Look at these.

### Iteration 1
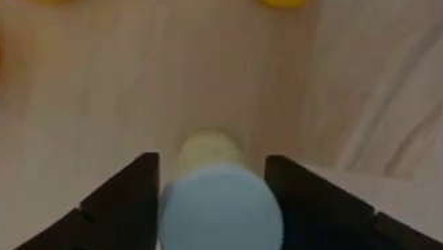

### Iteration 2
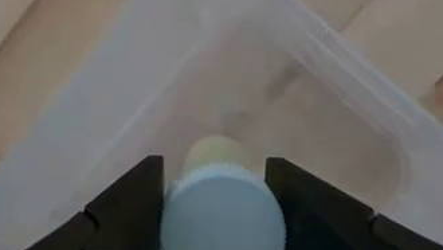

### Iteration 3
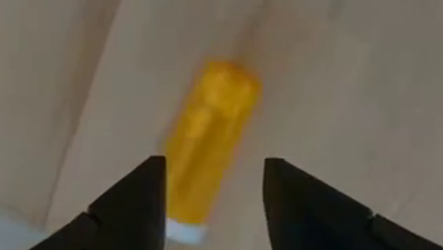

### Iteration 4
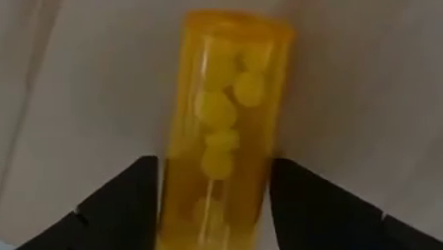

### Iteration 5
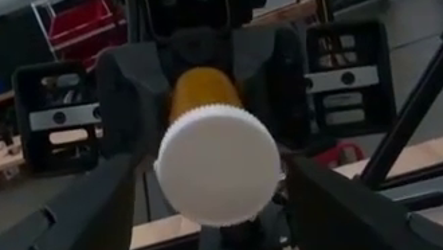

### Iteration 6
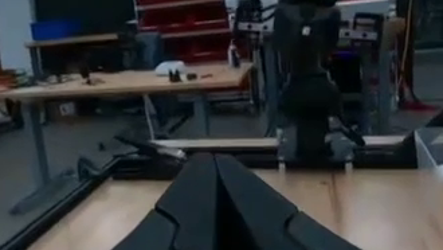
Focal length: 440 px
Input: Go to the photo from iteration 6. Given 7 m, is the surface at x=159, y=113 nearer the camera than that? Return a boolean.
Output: True
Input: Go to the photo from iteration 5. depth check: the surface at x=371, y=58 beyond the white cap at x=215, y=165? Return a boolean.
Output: True
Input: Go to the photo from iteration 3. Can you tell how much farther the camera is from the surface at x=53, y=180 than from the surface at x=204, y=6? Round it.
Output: 0.03 m
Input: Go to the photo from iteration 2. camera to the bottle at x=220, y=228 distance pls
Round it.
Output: 0.09 m
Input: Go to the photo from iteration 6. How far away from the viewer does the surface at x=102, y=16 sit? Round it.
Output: 4.73 m
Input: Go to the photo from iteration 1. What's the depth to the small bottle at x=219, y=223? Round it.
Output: 0.09 m
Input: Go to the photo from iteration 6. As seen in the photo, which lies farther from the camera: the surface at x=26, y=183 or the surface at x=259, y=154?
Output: The surface at x=26, y=183
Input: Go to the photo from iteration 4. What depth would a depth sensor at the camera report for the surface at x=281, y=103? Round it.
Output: 0.10 m
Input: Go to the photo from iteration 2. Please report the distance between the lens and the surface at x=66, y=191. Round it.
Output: 0.25 m
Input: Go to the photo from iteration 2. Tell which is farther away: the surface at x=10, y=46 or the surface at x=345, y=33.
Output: The surface at x=10, y=46
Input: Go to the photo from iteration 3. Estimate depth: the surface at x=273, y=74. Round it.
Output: 0.17 m
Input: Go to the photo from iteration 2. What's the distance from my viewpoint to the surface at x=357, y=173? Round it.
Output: 0.22 m
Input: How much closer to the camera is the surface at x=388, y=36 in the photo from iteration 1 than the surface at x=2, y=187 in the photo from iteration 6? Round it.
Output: 2.95 m
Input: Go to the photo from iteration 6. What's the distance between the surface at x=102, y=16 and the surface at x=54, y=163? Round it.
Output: 2.10 m
